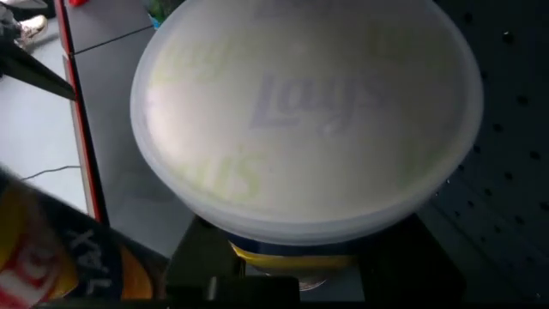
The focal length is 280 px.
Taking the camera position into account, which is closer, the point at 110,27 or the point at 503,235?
the point at 503,235

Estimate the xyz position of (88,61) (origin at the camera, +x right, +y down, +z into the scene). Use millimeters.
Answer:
(-281, -143, 424)

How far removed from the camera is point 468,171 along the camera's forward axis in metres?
0.215

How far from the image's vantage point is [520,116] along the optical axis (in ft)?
0.549

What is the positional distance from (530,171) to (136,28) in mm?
535

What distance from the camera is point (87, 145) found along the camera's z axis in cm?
33.2

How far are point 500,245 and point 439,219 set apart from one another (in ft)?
0.147

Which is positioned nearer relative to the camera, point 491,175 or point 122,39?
point 491,175

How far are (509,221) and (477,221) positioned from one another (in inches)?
0.98

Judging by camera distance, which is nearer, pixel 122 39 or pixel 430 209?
pixel 430 209

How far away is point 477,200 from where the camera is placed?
21.9 cm

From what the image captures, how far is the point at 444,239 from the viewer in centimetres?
23.9

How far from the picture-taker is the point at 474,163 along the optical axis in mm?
208

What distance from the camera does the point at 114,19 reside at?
0.494 m

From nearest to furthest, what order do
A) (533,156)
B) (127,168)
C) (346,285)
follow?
(533,156) < (346,285) < (127,168)

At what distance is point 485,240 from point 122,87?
0.439 metres

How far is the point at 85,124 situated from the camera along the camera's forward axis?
35.1 cm

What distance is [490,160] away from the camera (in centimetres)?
19.7

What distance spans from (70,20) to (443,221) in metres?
0.661

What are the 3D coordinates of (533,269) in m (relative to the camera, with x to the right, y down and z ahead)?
(0.187, 0.082, 0.204)

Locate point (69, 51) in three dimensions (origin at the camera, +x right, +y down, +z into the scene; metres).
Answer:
(-0.333, -0.170, 0.454)

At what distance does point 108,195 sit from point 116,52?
10.12 inches

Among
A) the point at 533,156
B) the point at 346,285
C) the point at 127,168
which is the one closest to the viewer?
the point at 533,156
